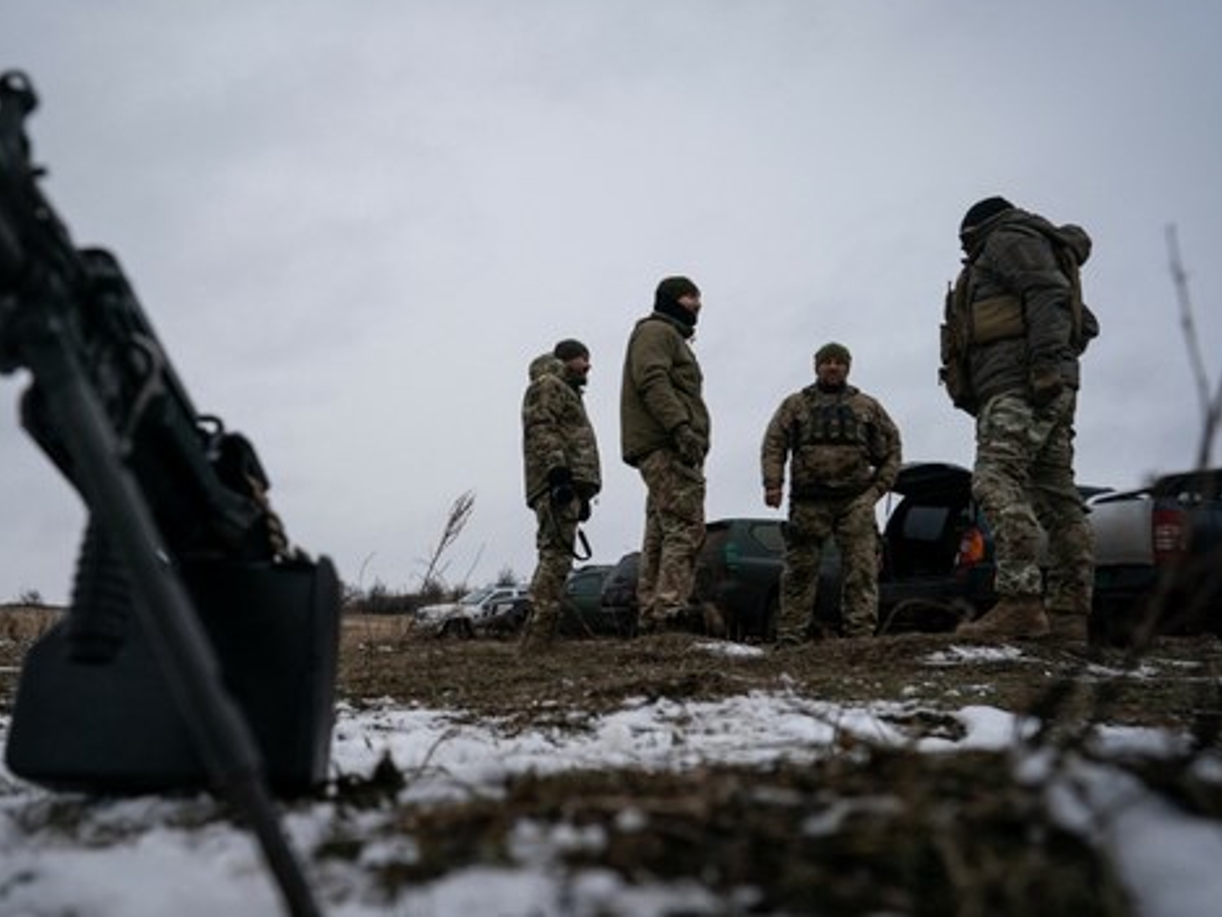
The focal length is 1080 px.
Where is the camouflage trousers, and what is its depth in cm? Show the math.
Position in the image: (1035, 501)
Opposite edges: (1012, 394), (1059, 613)
Apparent size = √((1059 − 1012)² + (613 − 394)²) = 224 px
Real size ≈ 92.3 cm
Distance from the camera = focal length × real size / apparent size = 1080 × 92.3 / 224 = 445.0 cm
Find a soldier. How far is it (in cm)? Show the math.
Position in the image: (1022, 410)
Opposite edges: (1007, 201), (1038, 634)
Apparent size = √((1038 − 1007)² + (634 − 201)²) = 434 px
Real size ≈ 180.9 cm
Distance from the camera = focal length × real size / apparent size = 1080 × 180.9 / 434 = 450.2 cm
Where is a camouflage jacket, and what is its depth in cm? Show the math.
Position in the image: (1025, 303)
Opposite edges: (1017, 392), (1027, 212)
Apparent size = √((1027 − 1017)² + (392 − 212)²) = 180 px
Real size ≈ 75.6 cm
Distance from the camera = focal length × real size / apparent size = 1080 × 75.6 / 180 = 453.6 cm
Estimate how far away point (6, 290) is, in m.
1.60
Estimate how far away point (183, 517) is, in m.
1.96
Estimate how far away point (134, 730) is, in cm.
197.6
